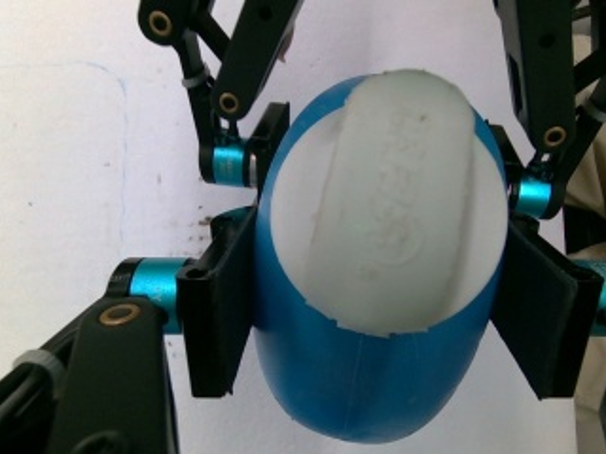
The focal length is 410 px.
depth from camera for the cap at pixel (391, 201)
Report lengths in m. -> 0.068m
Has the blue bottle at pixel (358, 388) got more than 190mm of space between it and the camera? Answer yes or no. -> no
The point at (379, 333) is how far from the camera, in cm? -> 7.5cm
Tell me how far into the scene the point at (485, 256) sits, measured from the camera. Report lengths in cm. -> 7.5cm
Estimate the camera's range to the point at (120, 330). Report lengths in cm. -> 6.8cm
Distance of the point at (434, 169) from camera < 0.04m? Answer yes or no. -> no
